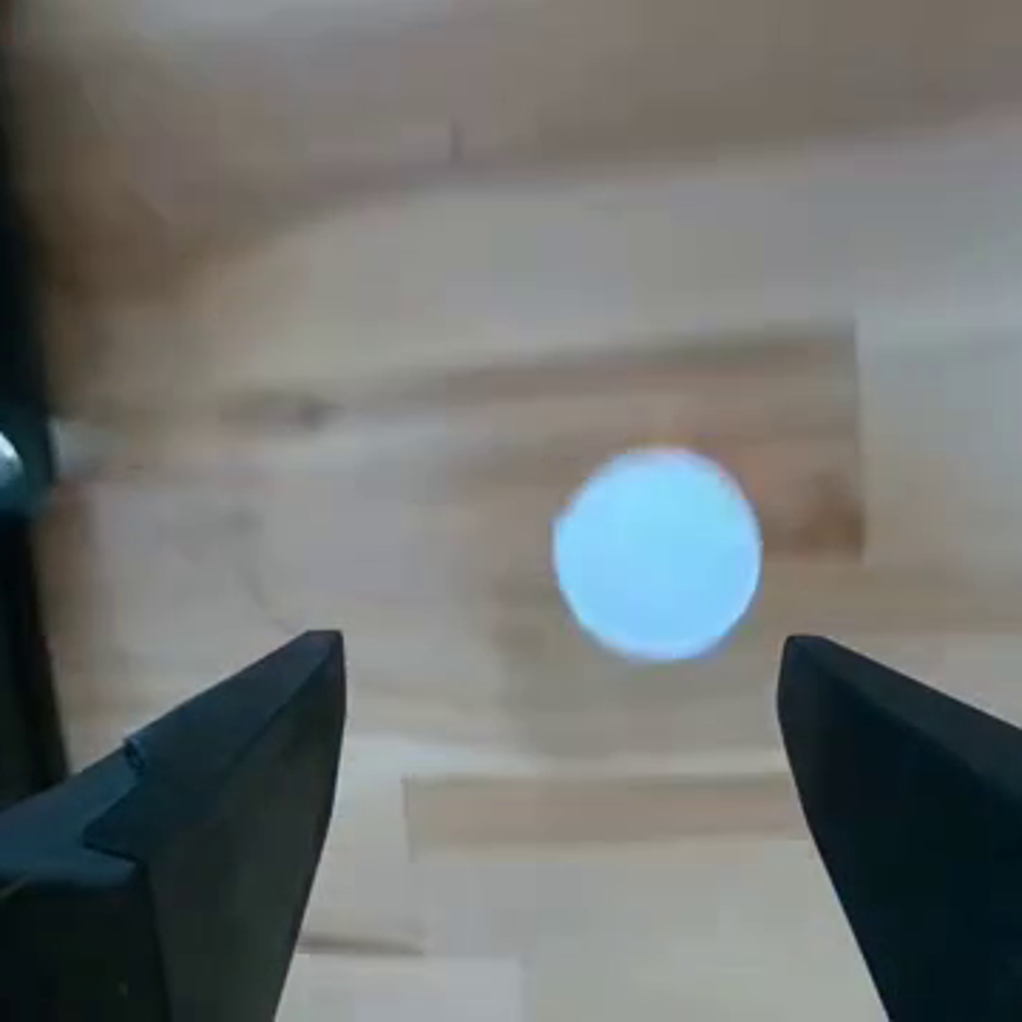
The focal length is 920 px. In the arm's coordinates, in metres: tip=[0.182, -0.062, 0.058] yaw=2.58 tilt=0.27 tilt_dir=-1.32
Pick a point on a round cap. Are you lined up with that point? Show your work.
Round cap: pixel (657, 555)
Spot straight below the gripper: (593, 646)
Gap right in the image ≈ 0.008 m
Gap up in the image ≈ 0.013 m
Image right, in the arm's axes = (cos(yaw), sin(yaw)) = (cos(2.58), sin(2.58)) = (-0.846, 0.533)
Image up, in the arm's axes = (-sin(yaw), cos(yaw)) = (-0.533, -0.846)
Move = gap right · image right + gap up · image up = 0.008 · (-0.846, 0.533) + 0.013 · (-0.533, -0.846) = (-0.014, -0.007) m
Target = tip + move = (0.182, -0.062) + (-0.014, -0.007) = (0.168, -0.069) m
Length of the move = √((-0.014)² + (-0.007)²) = 0.016 m
Lined up (within 0.02 m)? 0.016 < 0.02, so yes
